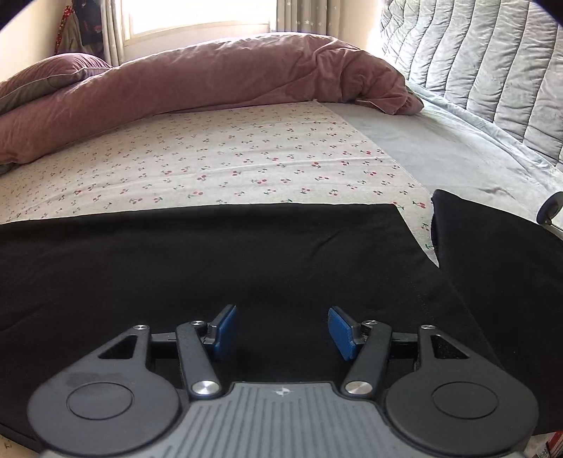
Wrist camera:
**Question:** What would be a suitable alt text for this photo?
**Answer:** A two-fingered robot gripper with blue tips hovers over black cloth laid on a bed with a small-print sheet.

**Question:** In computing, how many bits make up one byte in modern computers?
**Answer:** Eight bits

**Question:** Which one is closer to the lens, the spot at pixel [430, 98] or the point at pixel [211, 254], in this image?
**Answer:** The point at pixel [211, 254]

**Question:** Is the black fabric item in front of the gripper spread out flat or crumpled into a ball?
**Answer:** It is spread out flat.

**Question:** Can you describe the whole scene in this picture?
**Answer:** A black gripper with two blue-tipped fingers reaches over a bed, where a dark piece of fabric lies on a pale sheet with a small reddish print. A mauve cover is pushed toward the far side, and a light grey quilted surface is at the upper right.

